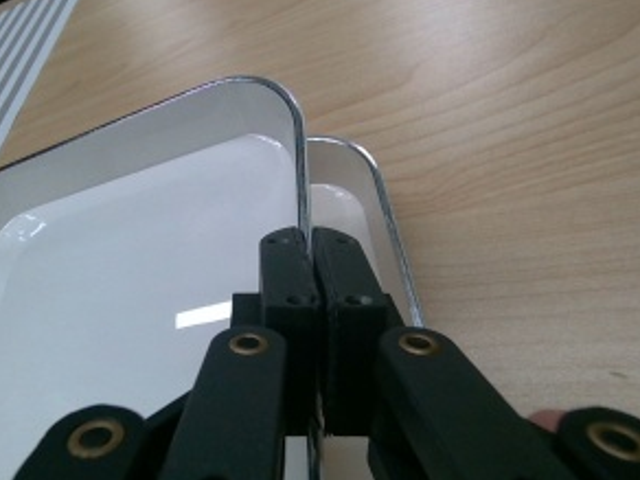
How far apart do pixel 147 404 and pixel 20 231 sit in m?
0.11

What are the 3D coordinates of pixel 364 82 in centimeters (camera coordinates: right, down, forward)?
(2.0, -7.2, 22.1)

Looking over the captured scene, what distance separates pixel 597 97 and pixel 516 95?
0.03 metres

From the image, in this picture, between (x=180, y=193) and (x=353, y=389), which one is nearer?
(x=353, y=389)

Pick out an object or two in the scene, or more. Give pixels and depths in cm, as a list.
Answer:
- tray (110, 272): 16.7 cm

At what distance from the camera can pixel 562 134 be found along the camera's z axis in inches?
6.79

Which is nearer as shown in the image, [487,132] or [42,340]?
[42,340]

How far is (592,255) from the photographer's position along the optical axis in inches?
5.72

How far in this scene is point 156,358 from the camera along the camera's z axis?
14.0cm

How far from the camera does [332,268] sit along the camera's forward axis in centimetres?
8.8

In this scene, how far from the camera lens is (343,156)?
0.17 meters

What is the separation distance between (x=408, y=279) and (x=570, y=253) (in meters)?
0.05

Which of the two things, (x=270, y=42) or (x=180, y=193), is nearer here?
(x=180, y=193)

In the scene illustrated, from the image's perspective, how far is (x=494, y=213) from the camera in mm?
162

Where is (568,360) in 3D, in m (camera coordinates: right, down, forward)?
(0.064, 0.031, 0.131)

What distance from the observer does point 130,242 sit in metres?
0.17

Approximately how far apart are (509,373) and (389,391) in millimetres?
79

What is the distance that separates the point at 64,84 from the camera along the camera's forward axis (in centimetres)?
33.0
